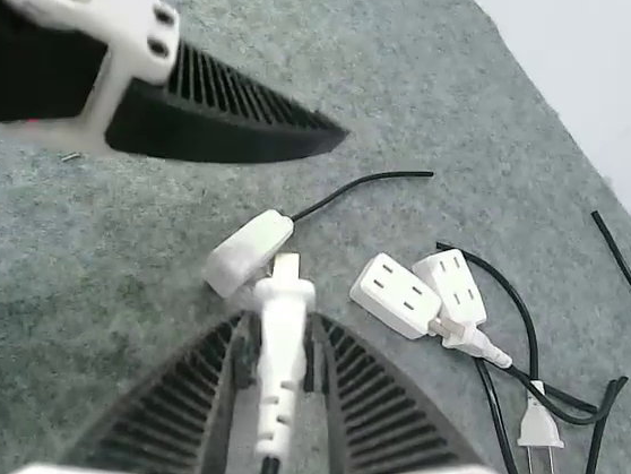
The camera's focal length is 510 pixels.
1. How far away does point (351,129) sit from the point where this was shot? (Unit: cm) Tell me briefly.
Point (351,129) appears at a camera distance of 36.1 cm.
2. Which has the lower depth value, point (60,413) or point (66,115)? Tell me briefly.
Comparing point (60,413) and point (66,115), the smaller distance from the camera belongs to point (66,115).
3. What's the front-to-back distance from point (180,270) to point (278,166), relative to the camera? (Unit: cm) Tell me briefly.
The additional distance from the camera to point (278,166), beyond point (180,270), is 5.2 cm.
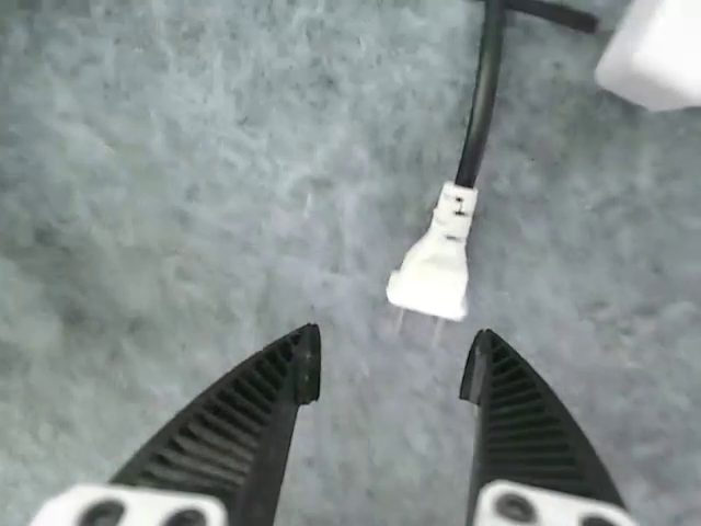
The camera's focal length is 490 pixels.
4. How far away does point (136,139) sit from the point where this was shot? (Unit: cm) Tell me briefly.
Point (136,139) appears at a camera distance of 14.3 cm.
5. Which has the lower depth value, point (623,442) or point (183,52)? Tell me briefly.
Comparing point (623,442) and point (183,52), the smaller distance from the camera belongs to point (183,52).
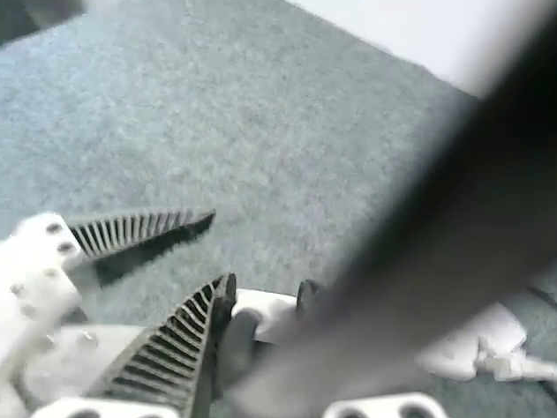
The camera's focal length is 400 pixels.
6. How far away does point (540,296) sit from the point where this was shot? (Unit: cm) Tell me briefly.
Point (540,296) appears at a camera distance of 29.5 cm.
7. Which has the lower depth value, point (193,127) or point (71,36)? Tell me briefly.
Comparing point (193,127) and point (71,36), the smaller distance from the camera belongs to point (193,127).
